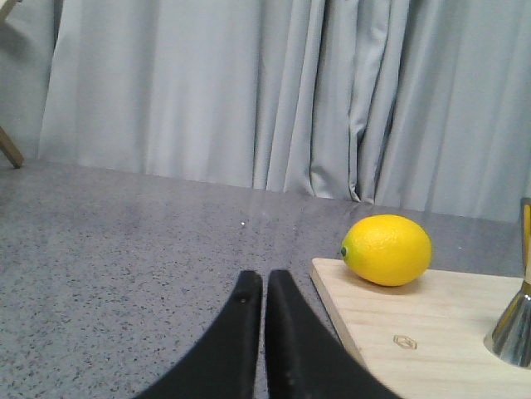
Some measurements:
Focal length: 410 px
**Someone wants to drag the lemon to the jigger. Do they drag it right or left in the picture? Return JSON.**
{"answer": "right"}

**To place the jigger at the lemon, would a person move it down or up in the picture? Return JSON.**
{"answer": "up"}

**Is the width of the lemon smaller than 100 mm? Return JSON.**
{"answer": true}

